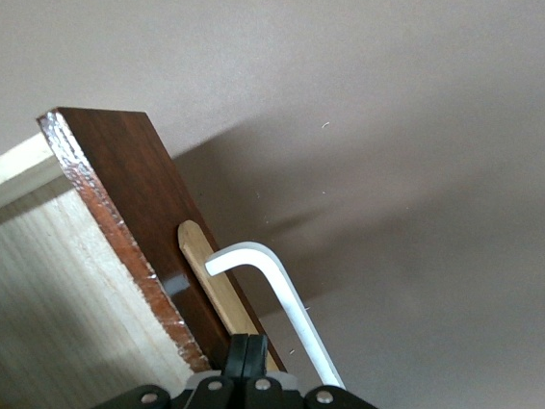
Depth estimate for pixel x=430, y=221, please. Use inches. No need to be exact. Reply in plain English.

Pixel x=430, y=221 has a depth from the camera of 12 inches.

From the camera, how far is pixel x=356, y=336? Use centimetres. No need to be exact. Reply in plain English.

Pixel x=356, y=336 lies at roughly 34 centimetres from the camera.

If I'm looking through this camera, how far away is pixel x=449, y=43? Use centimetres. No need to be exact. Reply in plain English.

Seen from the camera, pixel x=449, y=43 lies at a depth of 29 centimetres.

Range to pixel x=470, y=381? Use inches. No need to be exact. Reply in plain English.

The depth of pixel x=470, y=381 is 14 inches.

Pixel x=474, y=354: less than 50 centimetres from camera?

yep

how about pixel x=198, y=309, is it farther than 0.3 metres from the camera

nope

